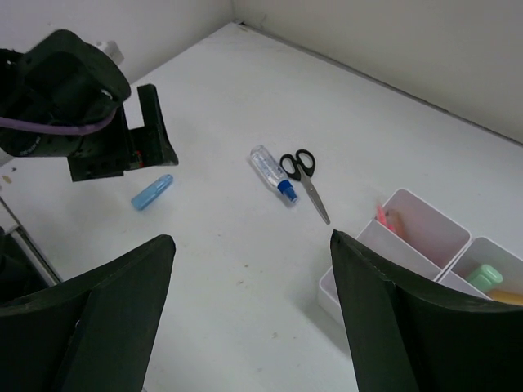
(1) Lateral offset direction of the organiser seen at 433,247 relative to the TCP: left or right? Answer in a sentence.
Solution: Aligning the TCP with the organiser seen at 433,247 requires a shift to the right.
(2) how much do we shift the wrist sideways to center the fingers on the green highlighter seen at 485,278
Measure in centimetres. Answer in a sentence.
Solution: With respect to the gripper tips, the lateral displacement of the green highlighter seen at 485,278 is 24.2 centimetres right.
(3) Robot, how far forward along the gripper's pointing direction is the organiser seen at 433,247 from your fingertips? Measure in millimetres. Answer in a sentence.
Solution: The approach-axis offset between the TCP and the organiser seen at 433,247 is 130 millimetres.
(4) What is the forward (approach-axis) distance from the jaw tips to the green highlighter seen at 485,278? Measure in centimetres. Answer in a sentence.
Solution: The remaining forward travel before the fingers are even with the green highlighter seen at 485,278 is 7.0 centimetres.
